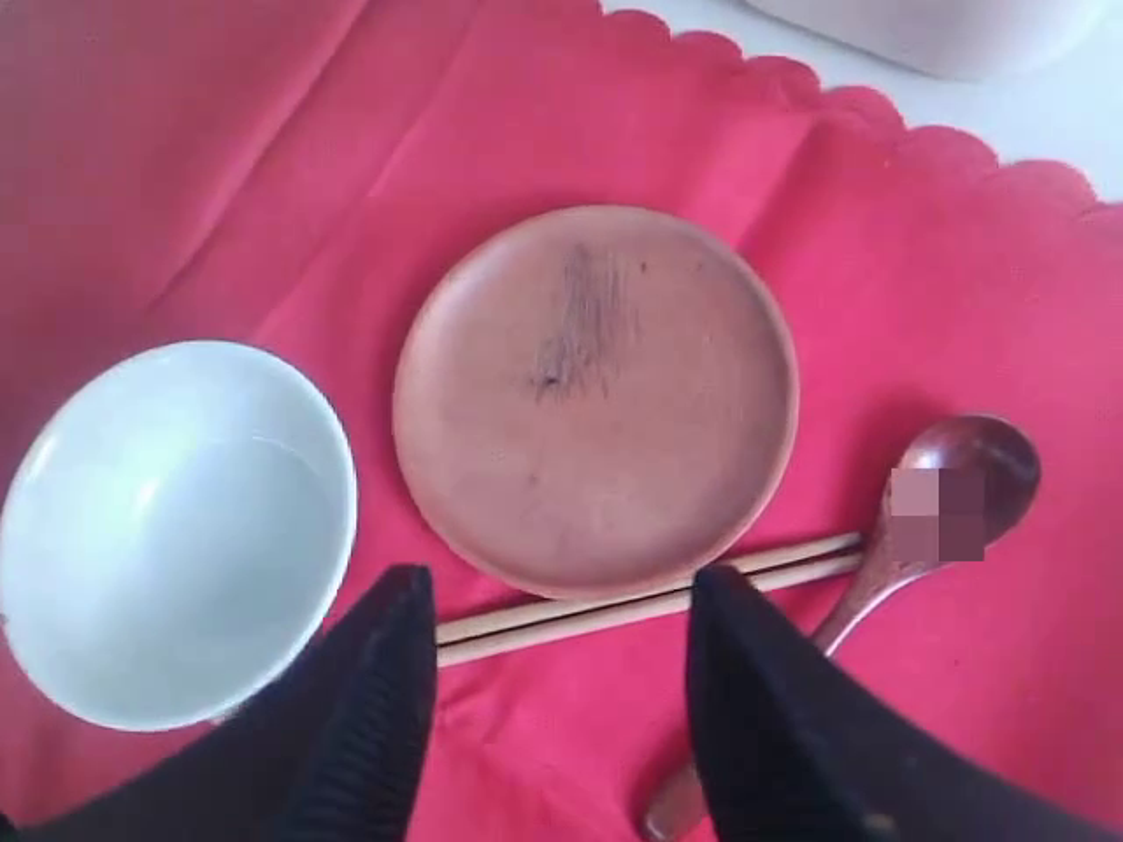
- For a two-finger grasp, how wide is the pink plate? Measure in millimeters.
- Around 149 millimetres across.
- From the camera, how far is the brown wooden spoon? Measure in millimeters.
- Estimated at 289 millimetres.
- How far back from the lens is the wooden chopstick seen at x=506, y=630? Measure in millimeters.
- I'd say 307 millimetres.
